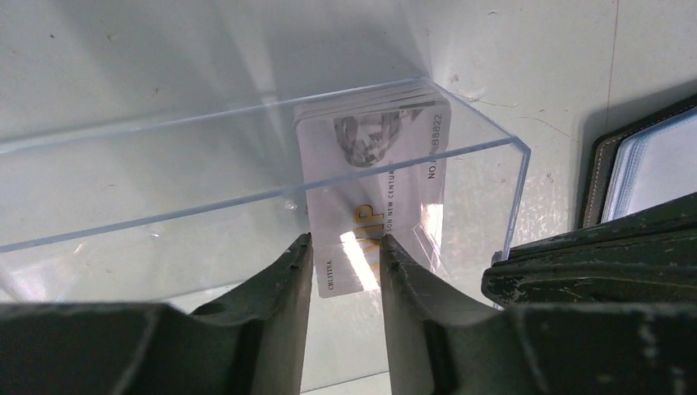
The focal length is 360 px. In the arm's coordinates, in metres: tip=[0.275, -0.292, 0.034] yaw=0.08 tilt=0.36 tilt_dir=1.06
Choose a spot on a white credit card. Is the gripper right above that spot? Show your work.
White credit card: at (378, 205)
Where the gripper would land: (347, 243)
Offset right in the image ≈ 0.012 m
Offset up in the image ≈ 0.020 m
Image right, in the arm's axes = (cos(yaw), sin(yaw)) = (cos(0.08), sin(0.08)) = (0.997, 0.080)
Image up, in the arm's axes = (-sin(yaw), cos(yaw)) = (-0.080, 0.997)
Move = offset right × image right + offset up × image up = 0.012 × (0.997, 0.080) + 0.020 × (-0.080, 0.997) = (0.010, 0.021) m
Target = tip + move = (0.275, -0.292) + (0.010, 0.021) = (0.285, -0.271) m
Distance to move = √(0.010² + 0.021²) = 0.023 m
Lined up (within 0.02 m)? 0.023 ≥ 0.02, so no
